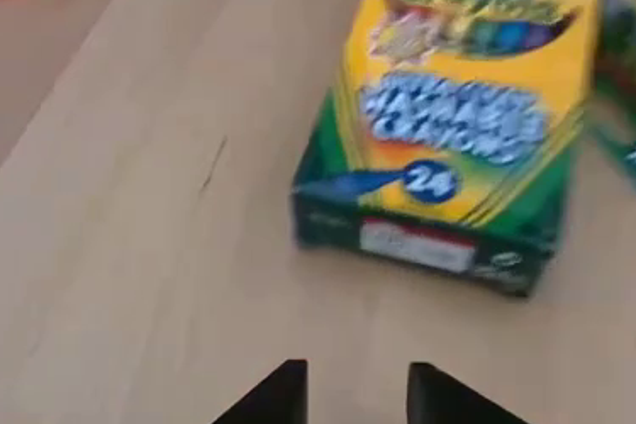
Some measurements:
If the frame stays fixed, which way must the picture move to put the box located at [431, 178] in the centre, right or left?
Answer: Left
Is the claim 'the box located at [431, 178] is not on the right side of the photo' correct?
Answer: No
